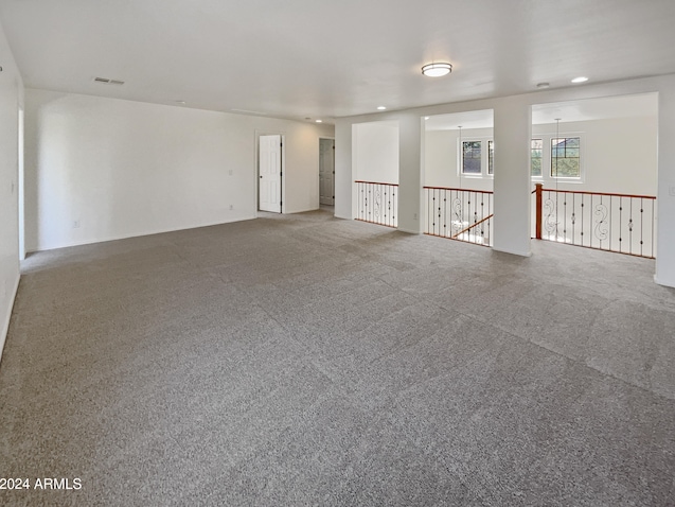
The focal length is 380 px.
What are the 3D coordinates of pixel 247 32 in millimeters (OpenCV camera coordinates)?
(-768, -1881, 3260)

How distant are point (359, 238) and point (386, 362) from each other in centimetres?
457

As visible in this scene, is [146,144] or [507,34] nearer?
[507,34]

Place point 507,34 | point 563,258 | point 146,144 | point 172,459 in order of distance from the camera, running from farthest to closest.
point 146,144 > point 563,258 > point 507,34 > point 172,459

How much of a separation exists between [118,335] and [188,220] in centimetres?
537

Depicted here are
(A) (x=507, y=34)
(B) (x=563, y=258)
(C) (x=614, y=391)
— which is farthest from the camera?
(B) (x=563, y=258)

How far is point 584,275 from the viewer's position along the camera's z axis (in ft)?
16.3

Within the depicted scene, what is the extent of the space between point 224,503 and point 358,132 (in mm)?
8712

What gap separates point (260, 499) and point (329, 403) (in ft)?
2.42

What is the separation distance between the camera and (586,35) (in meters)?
3.22

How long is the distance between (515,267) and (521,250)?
916mm

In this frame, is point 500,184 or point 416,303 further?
point 500,184

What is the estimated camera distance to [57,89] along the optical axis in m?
5.95

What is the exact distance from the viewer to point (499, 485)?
1.69m

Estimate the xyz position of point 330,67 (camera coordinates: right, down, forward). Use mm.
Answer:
(-86, -2124, 4375)

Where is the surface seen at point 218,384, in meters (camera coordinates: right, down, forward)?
(-0.77, 0.84, 2.47)

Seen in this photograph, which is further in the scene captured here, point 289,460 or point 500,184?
point 500,184

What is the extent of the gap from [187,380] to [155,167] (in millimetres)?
6108

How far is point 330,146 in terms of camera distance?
1196 cm

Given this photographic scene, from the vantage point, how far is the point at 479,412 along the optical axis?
2203mm

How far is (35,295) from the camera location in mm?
4127

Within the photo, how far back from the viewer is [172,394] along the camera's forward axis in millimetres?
2362

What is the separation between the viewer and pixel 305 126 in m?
10.4
